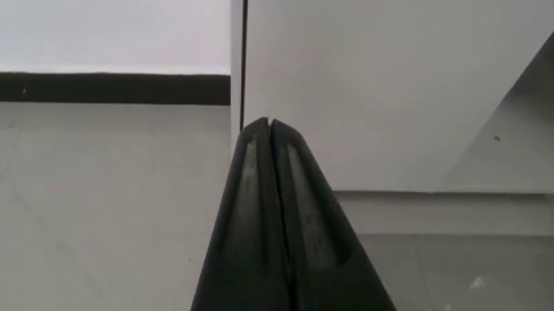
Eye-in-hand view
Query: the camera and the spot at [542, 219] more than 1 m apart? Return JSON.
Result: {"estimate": false}
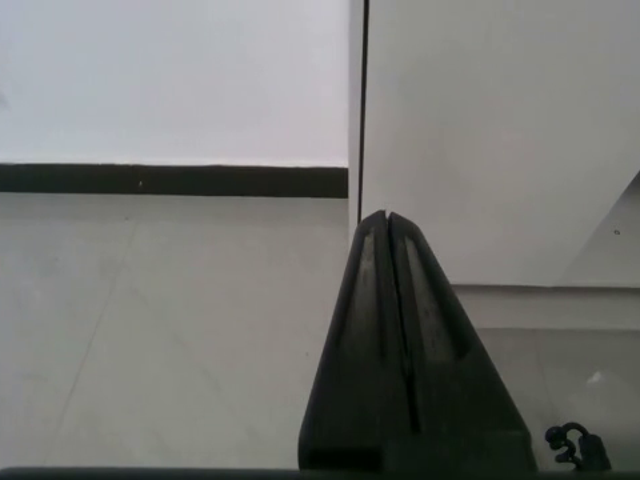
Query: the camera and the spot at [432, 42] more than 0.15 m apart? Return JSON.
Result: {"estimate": true}
